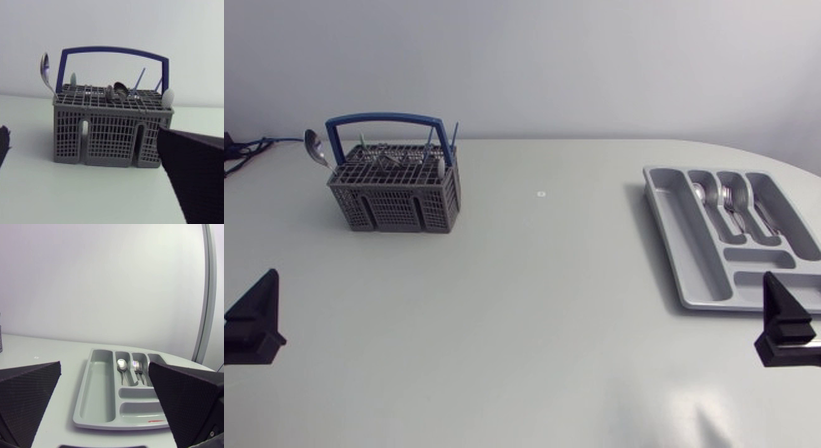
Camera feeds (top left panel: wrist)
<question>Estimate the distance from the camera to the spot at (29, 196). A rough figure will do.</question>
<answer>332 millimeters</answer>
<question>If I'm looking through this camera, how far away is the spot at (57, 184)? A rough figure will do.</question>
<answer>373 millimeters</answer>
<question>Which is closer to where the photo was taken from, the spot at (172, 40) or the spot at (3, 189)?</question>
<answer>the spot at (3, 189)</answer>
